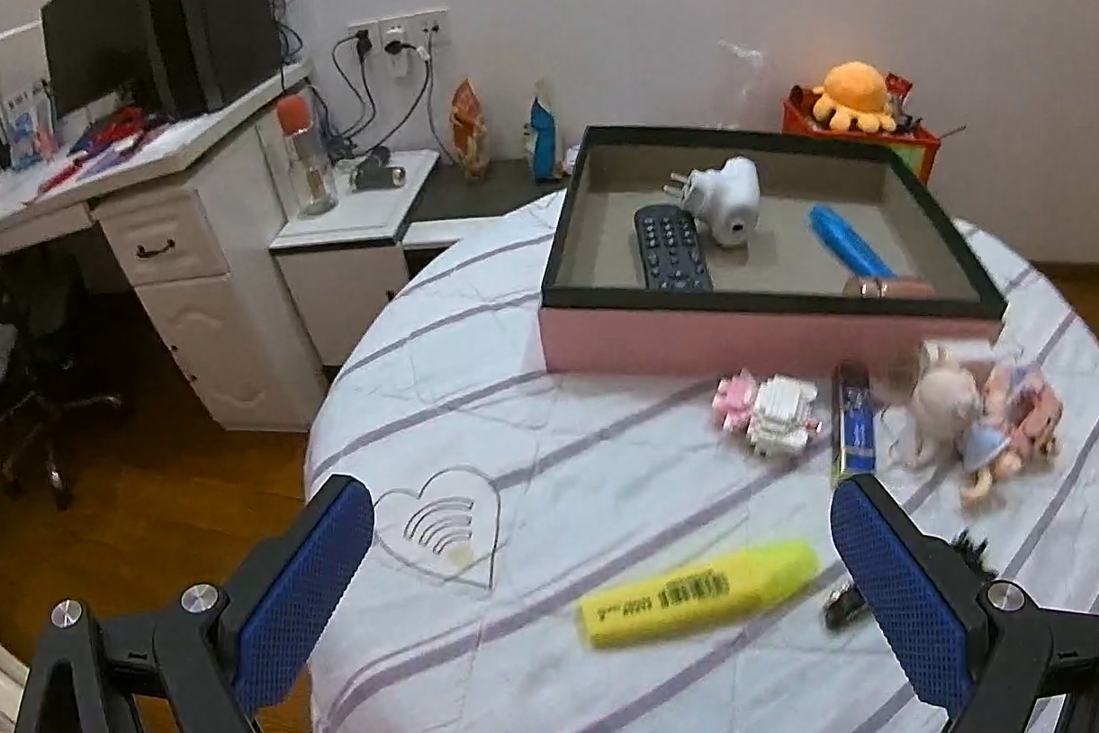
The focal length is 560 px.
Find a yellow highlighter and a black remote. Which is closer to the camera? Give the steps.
Yellow highlighter: at (747, 582), depth: about 20.6 cm
Black remote: at (667, 236), depth: about 39.1 cm
Depths: 20.6 < 39.1
Closer to the camera: yellow highlighter
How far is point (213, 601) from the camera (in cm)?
6.1
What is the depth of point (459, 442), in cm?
28.3
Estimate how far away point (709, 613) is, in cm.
20.1
